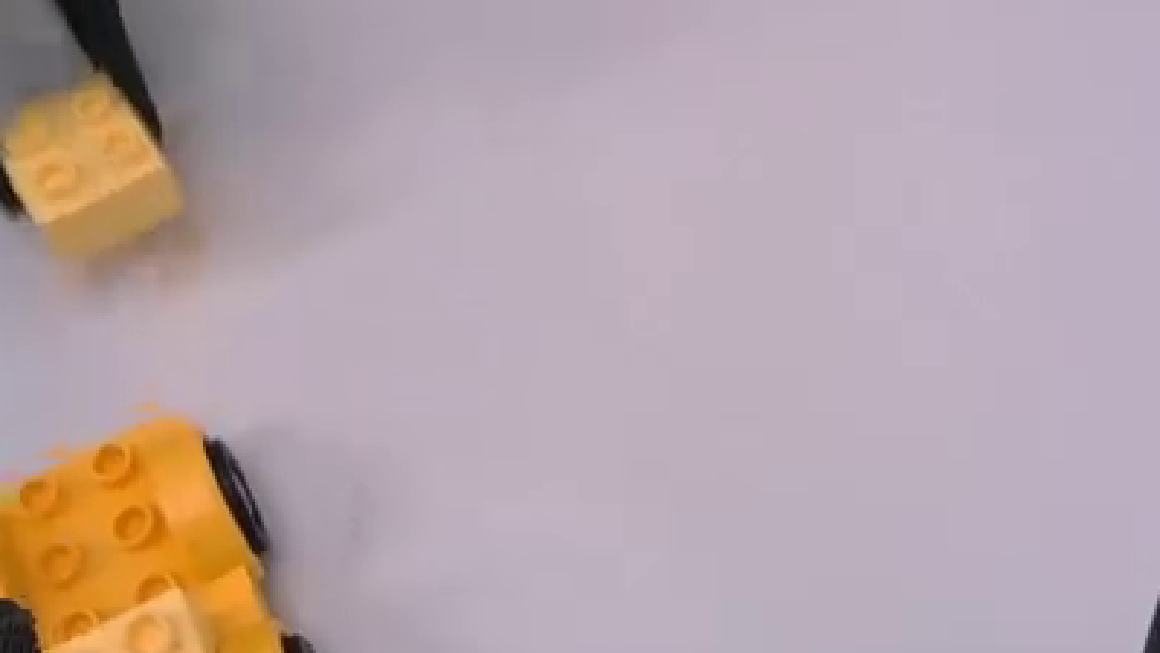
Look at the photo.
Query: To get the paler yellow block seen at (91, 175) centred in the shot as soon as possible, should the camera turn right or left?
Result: left
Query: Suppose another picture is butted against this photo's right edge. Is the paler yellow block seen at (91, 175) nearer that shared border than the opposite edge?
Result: no
